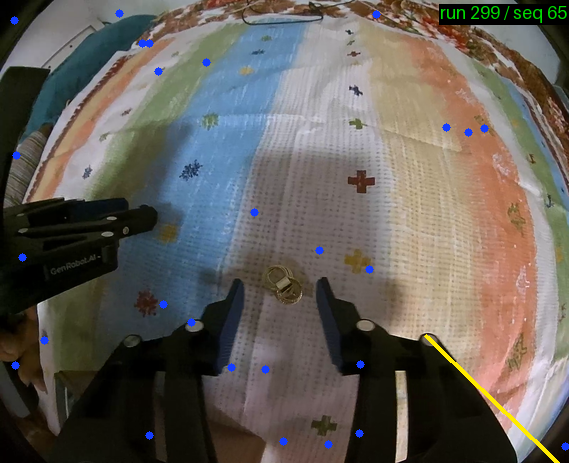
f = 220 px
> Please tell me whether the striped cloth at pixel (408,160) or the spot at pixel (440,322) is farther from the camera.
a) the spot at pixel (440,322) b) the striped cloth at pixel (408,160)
b)
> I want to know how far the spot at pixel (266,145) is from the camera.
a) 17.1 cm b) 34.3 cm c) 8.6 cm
a)
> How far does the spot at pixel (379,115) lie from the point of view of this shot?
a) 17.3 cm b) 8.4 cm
a)
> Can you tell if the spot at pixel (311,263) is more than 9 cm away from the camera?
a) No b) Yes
b)
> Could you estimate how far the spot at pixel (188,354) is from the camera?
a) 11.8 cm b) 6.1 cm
b)
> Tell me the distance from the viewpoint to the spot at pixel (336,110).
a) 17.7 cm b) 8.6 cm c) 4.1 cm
a)
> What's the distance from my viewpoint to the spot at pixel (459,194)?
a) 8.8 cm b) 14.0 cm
b)
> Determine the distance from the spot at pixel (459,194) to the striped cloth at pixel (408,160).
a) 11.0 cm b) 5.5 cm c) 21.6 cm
b)
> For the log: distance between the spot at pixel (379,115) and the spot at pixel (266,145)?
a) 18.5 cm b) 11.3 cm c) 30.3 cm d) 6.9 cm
b)
